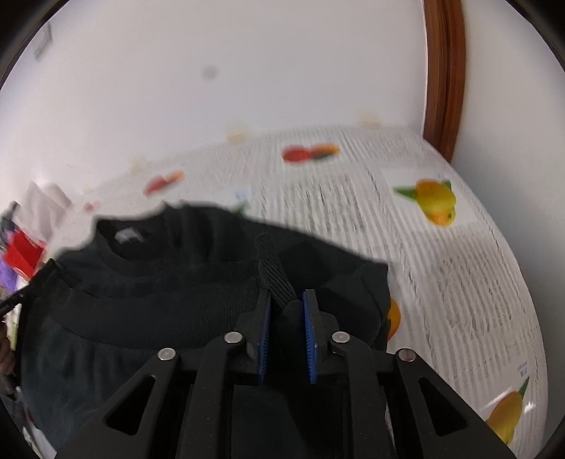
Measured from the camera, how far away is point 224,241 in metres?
0.17

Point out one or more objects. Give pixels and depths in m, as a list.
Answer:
- sweater (170, 282): 0.156 m
- ribbed hem (272, 268): 0.134 m

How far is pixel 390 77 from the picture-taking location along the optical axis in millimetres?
260

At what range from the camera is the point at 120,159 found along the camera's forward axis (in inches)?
14.11

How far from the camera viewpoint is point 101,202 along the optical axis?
12.58 inches

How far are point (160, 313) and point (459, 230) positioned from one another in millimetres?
277

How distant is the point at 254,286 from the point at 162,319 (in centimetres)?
7.9

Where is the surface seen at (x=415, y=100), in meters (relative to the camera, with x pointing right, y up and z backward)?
(0.236, 0.258, -0.286)

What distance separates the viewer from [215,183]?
0.27 metres

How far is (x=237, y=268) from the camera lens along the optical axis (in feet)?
0.51

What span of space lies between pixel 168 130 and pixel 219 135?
0.11m

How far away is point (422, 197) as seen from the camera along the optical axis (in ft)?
0.64

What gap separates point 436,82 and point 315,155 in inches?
11.13

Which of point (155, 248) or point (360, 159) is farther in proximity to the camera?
point (360, 159)

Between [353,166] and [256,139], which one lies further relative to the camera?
[256,139]

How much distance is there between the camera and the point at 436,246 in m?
0.16

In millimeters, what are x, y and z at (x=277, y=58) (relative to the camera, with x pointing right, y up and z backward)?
(-14, 282, -250)

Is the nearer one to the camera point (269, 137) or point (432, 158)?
point (432, 158)
